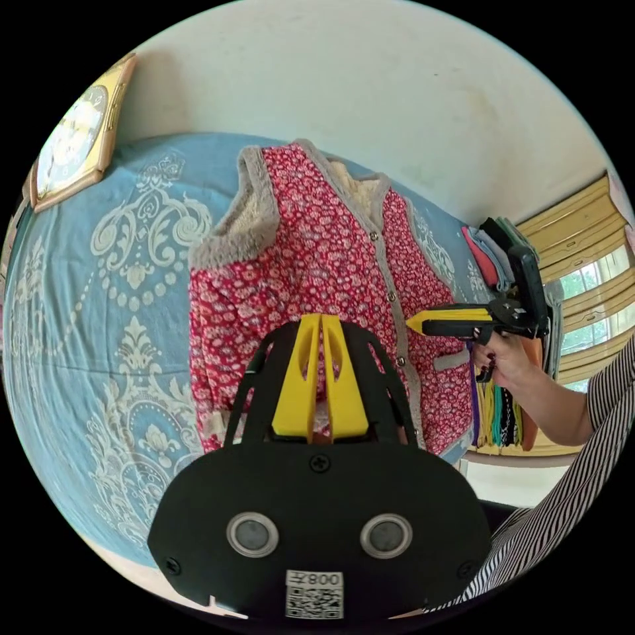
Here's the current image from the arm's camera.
1. Check: the point at (364, 315) nearer than 0.28 metres to camera? Write 1 for yes and 0 for no.
0
2. The point at (182, 417) is how far from the camera?
Roughly 0.232 metres.
3. Is the point at (368, 262) nearer the camera than the point at (253, 232), or is it the reverse?
The point at (253, 232).
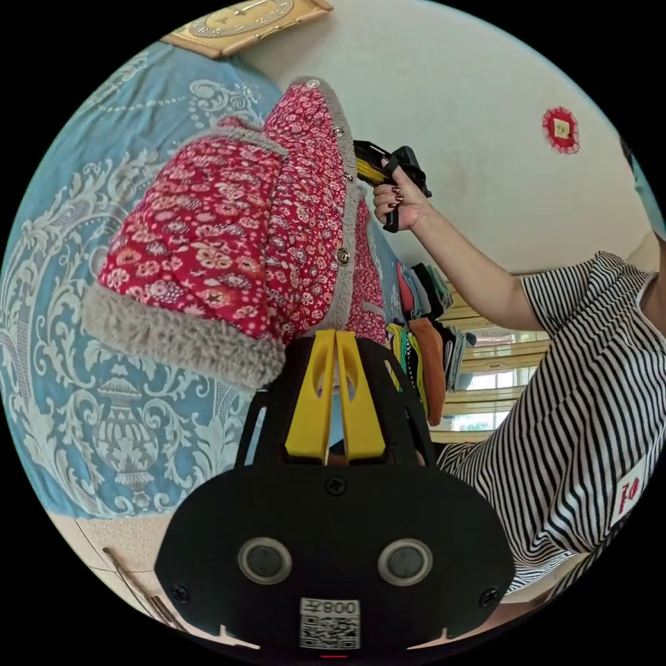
4. Check: the point at (279, 474) nearer than 0.1 metres to camera? Write 1 for yes and 0 for no.
1
5. The point at (292, 502) is how far from the camera?
Roughly 0.042 metres.
